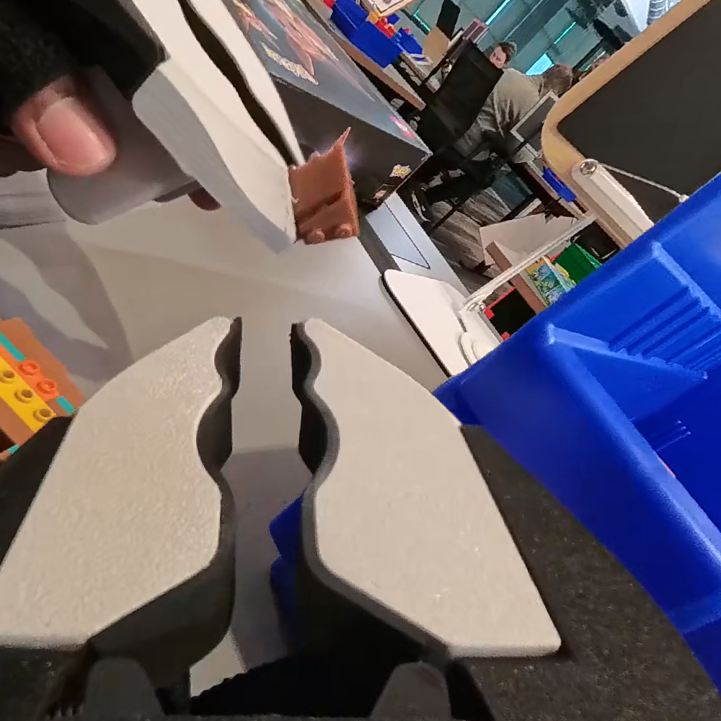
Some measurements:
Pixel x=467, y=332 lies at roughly 53.9 centimeters from the camera.
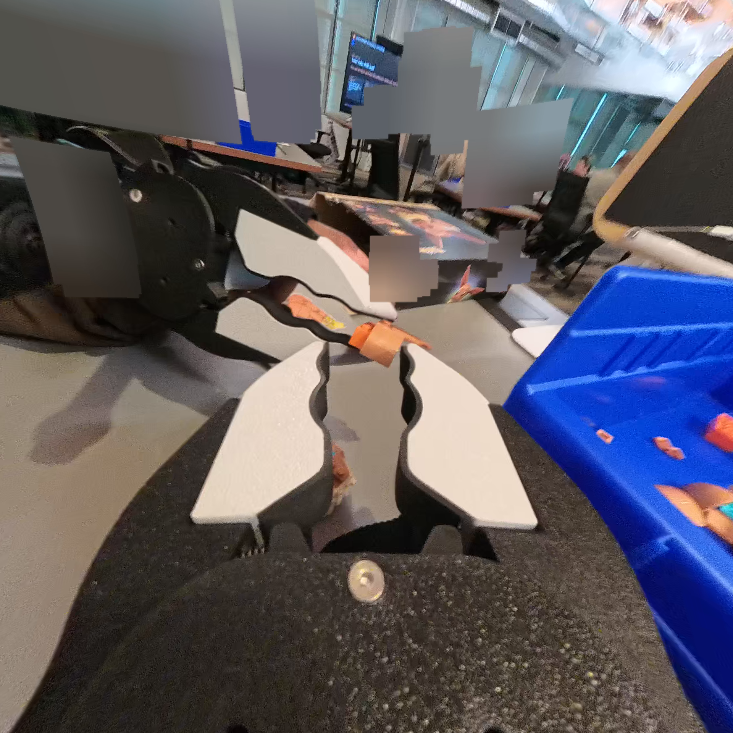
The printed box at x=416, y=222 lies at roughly 52.6 centimeters from the camera.
